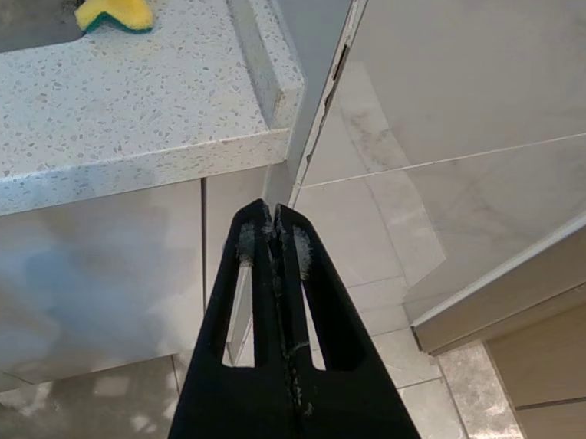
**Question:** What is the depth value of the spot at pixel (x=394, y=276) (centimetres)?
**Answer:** Depth: 69.7 cm.

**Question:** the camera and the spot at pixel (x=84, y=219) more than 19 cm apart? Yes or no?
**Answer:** Yes.

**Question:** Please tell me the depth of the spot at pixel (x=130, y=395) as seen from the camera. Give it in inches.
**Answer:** It's 39.6 in away.

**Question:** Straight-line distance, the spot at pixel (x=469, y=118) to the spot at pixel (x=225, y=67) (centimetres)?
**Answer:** roughly 16.6 cm

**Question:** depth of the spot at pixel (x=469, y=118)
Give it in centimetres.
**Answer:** The depth is 34.7 cm.

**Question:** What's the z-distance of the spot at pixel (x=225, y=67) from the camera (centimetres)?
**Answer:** I'd say 33.6 cm.

